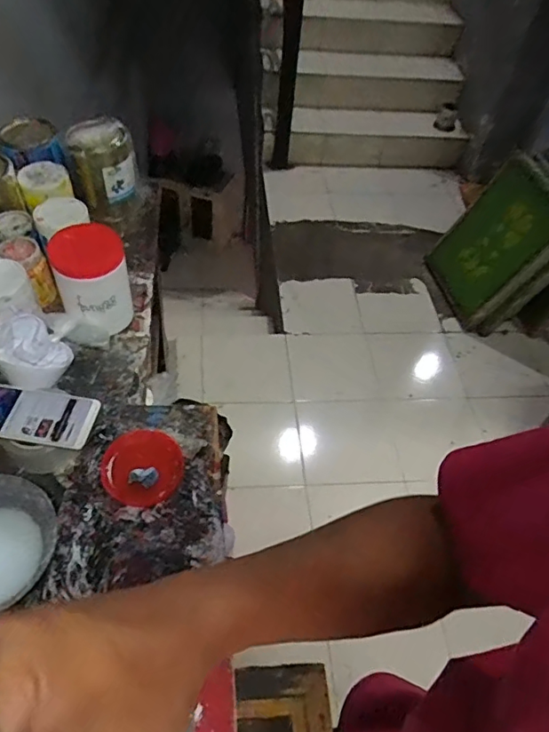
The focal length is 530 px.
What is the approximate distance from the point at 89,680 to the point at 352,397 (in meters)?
1.639

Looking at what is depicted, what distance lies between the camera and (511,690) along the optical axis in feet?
0.958

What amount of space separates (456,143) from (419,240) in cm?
57.1

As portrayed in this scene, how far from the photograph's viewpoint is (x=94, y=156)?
2.962ft

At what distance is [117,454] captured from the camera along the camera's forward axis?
0.664 metres

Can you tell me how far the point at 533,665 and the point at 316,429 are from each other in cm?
152.0

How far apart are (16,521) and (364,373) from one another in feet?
4.556

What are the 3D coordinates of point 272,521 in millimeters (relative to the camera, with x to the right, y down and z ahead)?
(-7, 461, 1535)

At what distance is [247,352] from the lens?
73.79 inches

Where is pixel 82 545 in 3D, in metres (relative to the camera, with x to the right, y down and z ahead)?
(-0.228, 0.212, 0.609)

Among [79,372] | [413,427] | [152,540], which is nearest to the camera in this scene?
[152,540]

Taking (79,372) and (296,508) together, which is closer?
(79,372)

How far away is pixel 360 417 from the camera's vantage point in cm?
175.6

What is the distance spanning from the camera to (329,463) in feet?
5.940

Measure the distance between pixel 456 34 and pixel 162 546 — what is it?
2381 mm

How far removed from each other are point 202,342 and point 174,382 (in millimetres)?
189

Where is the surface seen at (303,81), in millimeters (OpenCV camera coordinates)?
(125, -1240, 2342)

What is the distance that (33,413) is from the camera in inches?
25.60

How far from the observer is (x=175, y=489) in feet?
2.156

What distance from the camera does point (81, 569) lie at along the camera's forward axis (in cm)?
59.2

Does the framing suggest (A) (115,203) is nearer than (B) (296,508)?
Yes

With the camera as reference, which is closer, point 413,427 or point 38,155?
point 38,155

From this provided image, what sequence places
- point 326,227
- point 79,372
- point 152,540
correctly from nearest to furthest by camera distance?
point 152,540 → point 79,372 → point 326,227
